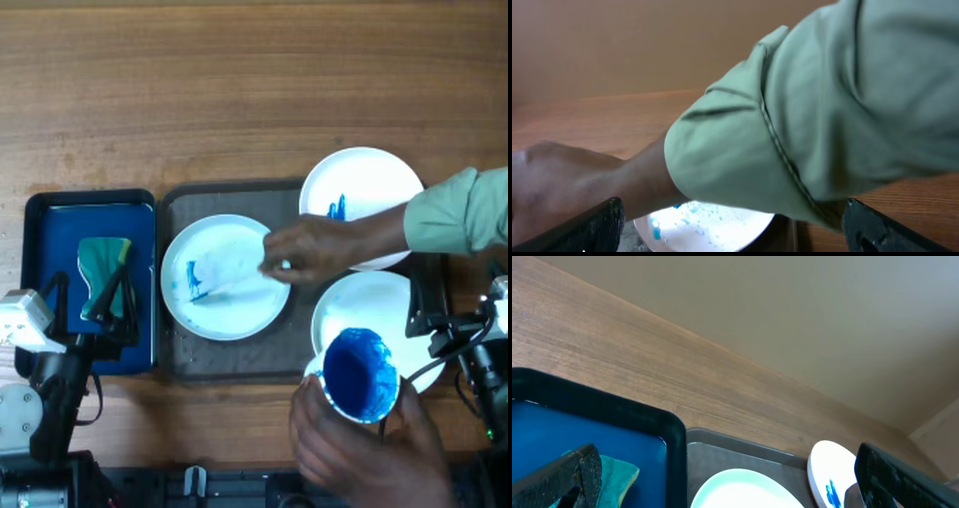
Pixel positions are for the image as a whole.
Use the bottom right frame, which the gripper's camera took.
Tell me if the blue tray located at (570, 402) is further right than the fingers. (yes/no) No.
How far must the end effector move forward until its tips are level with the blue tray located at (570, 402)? About 151 mm.
